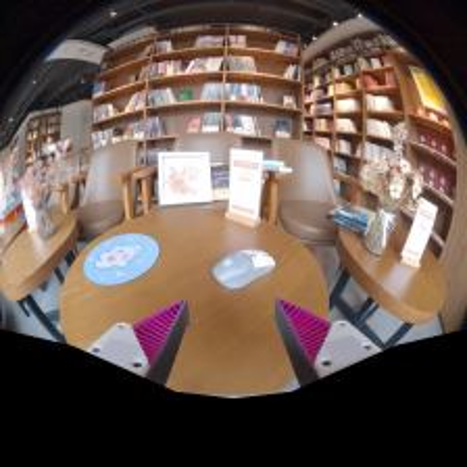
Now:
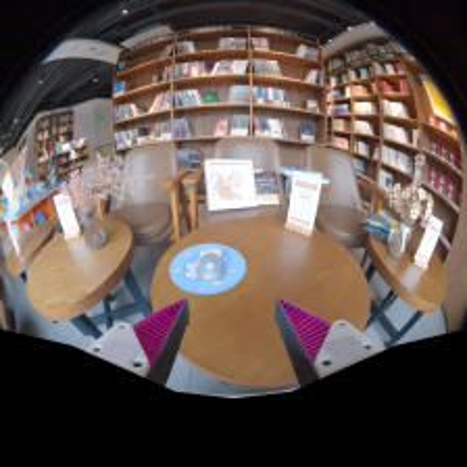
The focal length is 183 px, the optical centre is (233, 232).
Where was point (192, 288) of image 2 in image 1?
[96, 278]
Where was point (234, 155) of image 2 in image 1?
[192, 148]
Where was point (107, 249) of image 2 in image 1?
[51, 239]
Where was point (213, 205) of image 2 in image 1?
[164, 199]
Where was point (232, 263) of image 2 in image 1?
[144, 254]
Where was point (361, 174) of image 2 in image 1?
[343, 173]
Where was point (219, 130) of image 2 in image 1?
[192, 128]
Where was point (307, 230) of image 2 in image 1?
[251, 220]
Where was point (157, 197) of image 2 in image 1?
[117, 194]
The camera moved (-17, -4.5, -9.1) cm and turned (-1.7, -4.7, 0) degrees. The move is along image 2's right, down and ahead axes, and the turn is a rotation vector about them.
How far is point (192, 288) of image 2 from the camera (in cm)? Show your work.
Same point in image 1: (96, 278)
Lens distortion: too large to triangulate
Estimated depth ≈ 41.1 cm
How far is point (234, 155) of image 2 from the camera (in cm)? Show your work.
Same point in image 1: (192, 148)
Lens distortion: too large to triangulate
Estimated depth ≈ 113.6 cm
